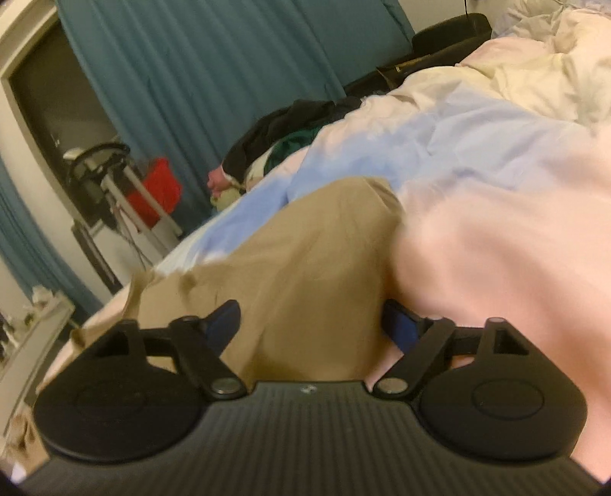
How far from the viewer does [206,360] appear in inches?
2.65

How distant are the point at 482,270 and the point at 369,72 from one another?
1.659 m

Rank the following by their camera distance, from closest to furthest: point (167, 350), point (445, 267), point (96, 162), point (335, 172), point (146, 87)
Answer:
point (167, 350)
point (445, 267)
point (335, 172)
point (96, 162)
point (146, 87)

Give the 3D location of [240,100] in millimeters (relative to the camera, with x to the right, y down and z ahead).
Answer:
(-354, -698, 1281)

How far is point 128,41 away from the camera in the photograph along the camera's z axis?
97.7 centimetres

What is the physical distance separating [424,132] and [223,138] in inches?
50.15

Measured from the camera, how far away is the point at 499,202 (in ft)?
0.430

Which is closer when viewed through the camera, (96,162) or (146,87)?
(96,162)

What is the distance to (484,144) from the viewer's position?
0.181 meters

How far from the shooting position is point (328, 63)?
131.0 centimetres

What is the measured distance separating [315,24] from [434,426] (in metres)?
1.702

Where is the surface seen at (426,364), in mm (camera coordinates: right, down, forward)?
(30, 32, 64)

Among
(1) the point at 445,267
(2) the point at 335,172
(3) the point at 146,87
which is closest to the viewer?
(1) the point at 445,267

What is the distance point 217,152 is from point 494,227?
4.637ft

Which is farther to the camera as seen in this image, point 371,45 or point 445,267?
point 371,45

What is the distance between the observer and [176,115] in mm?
1222

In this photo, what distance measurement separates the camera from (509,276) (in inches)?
3.88

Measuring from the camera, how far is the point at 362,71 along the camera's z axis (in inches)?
55.27

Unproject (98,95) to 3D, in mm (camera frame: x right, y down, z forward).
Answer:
(-1081, -732, 1005)

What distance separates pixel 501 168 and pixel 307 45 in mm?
1486

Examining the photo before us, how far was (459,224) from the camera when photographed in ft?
0.455

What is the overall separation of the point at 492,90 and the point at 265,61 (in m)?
1.310
